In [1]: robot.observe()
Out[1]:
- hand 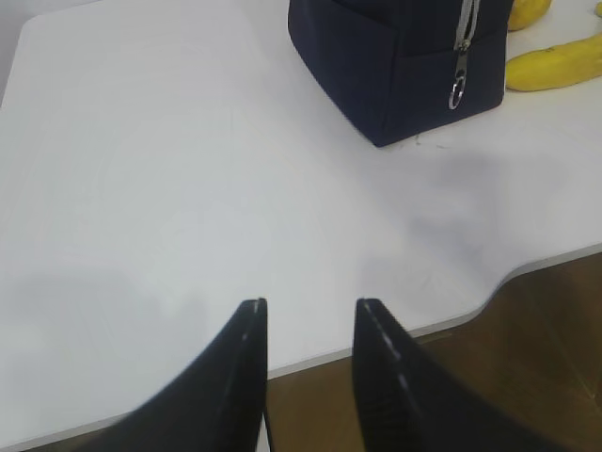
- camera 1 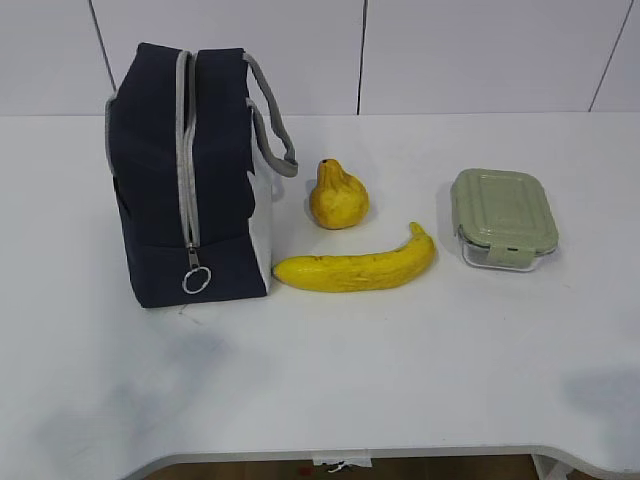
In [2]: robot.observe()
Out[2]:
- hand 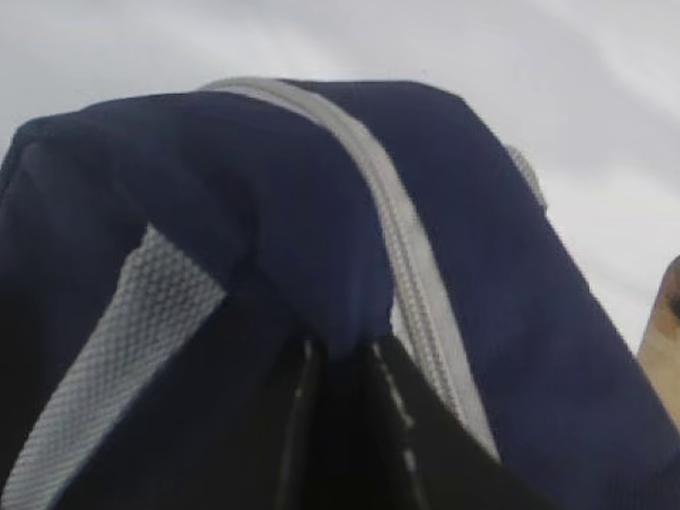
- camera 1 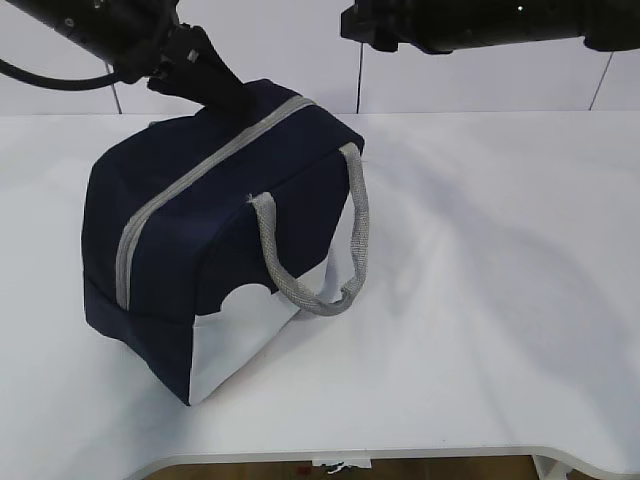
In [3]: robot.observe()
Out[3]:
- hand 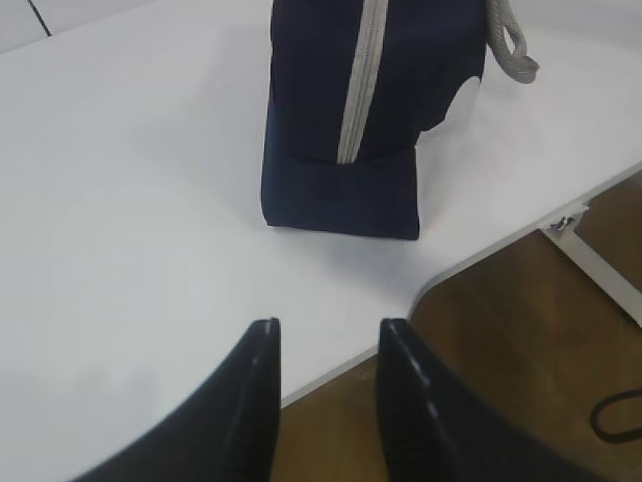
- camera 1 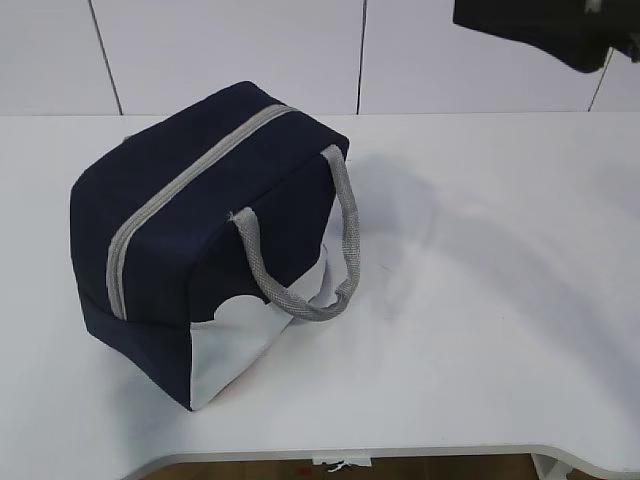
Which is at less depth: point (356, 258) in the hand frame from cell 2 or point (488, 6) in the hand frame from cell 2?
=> point (356, 258) in the hand frame from cell 2
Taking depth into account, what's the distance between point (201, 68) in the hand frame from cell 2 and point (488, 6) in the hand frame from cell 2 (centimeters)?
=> 20.6 cm
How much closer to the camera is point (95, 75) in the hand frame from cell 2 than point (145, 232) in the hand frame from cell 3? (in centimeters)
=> 10.6 cm
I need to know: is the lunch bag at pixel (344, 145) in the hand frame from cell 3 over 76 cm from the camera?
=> no
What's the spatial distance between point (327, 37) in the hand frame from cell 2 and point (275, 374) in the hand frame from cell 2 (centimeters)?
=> 33.5 cm
